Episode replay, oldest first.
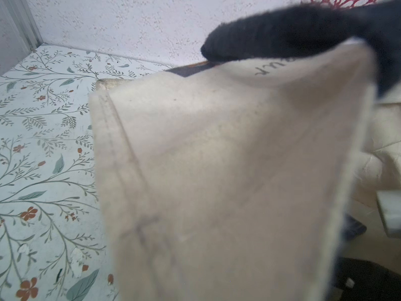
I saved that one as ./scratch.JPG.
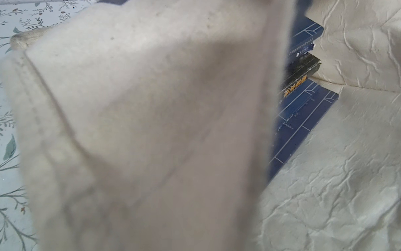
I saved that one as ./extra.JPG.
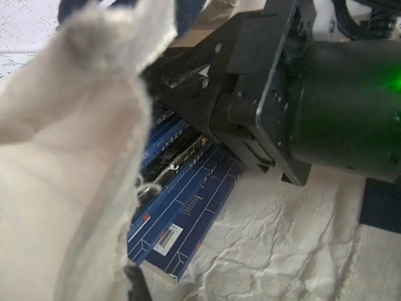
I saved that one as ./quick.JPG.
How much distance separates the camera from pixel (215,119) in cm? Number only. 13.2
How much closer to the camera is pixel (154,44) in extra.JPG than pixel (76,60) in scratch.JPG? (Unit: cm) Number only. 30.0
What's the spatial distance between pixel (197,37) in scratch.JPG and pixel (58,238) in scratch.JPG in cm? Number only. 48.2
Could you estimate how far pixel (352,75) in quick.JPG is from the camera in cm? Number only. 11.2
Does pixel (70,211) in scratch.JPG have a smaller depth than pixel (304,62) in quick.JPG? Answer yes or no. No
